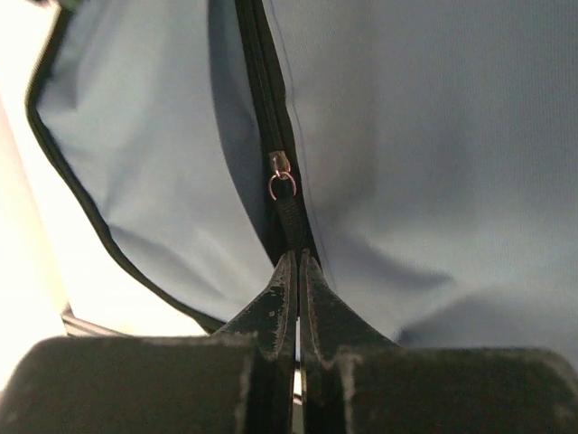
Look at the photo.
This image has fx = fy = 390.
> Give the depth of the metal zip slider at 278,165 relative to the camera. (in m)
about 0.176 meters
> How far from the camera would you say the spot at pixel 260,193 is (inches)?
about 7.6 inches
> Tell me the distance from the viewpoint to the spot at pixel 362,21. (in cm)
about 13.2 centimeters
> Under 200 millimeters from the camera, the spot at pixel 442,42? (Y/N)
Y
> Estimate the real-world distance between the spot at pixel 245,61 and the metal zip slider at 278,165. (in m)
about 0.046 meters
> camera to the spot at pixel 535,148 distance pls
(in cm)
about 11.7 centimeters
